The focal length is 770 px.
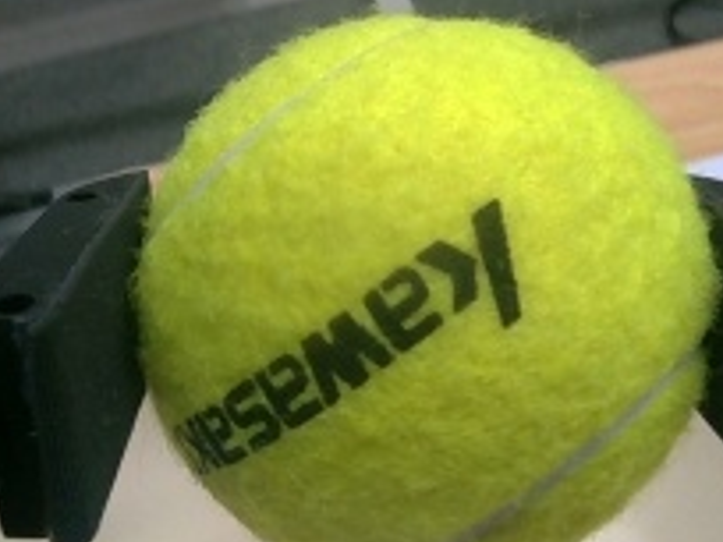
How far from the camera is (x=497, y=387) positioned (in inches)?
3.11

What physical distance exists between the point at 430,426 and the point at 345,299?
16mm

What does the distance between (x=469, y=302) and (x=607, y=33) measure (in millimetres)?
1574

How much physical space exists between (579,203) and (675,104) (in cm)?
38.4

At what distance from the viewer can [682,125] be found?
1.350 feet

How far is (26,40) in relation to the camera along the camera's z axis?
5.158ft

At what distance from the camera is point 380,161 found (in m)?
0.077

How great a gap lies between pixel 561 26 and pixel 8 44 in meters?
1.110

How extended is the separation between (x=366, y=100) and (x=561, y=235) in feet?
0.078

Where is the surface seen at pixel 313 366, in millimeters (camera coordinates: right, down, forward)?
(-5, 10, 81)

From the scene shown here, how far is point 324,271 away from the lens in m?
0.078

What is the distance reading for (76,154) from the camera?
1.371 metres

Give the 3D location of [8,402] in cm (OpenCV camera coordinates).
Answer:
(-3.5, 1.3, 7.6)

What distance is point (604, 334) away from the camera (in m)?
0.080

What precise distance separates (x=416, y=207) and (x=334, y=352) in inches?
0.68

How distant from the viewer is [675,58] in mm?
447

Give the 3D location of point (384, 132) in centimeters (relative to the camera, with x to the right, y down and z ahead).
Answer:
(0.2, -1.4, 7.7)

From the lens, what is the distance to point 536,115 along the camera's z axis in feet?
0.263
